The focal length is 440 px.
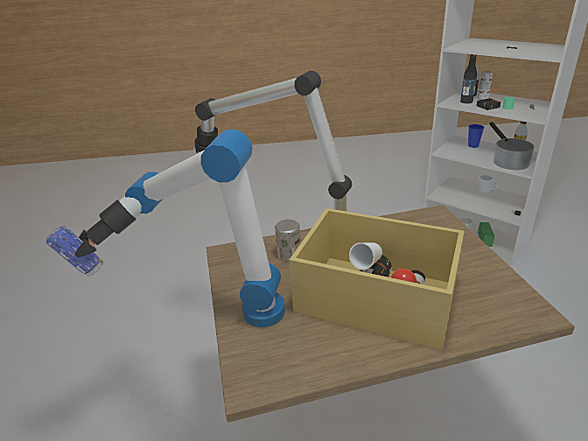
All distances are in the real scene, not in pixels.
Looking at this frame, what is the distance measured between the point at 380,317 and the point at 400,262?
0.248 meters

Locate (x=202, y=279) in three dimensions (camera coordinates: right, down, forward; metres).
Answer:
(-0.487, 0.316, 2.383)

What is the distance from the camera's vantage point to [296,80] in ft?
3.862

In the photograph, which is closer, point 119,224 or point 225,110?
point 119,224

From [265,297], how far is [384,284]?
0.286 m

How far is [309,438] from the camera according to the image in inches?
62.00

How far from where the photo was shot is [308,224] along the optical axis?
109.76 inches

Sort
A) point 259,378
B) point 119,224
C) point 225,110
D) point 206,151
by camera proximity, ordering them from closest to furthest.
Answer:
point 206,151, point 259,378, point 119,224, point 225,110

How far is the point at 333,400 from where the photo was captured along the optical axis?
1.701m

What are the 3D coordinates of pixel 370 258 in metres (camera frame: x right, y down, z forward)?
(0.207, 0.103, 1.192)

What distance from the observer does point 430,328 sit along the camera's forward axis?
1004 mm

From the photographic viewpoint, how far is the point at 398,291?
0.988 m

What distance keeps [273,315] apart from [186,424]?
831 millimetres

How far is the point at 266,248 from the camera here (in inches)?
55.82

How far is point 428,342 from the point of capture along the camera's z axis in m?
1.029

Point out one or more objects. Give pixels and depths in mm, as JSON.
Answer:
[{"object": "cup", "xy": [365, 255], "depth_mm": 1194}, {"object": "jar", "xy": [69, 248], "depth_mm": 1150}, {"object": "can", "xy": [287, 238], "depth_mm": 1301}]

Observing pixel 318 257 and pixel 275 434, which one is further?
pixel 275 434

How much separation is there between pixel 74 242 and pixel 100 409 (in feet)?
2.980
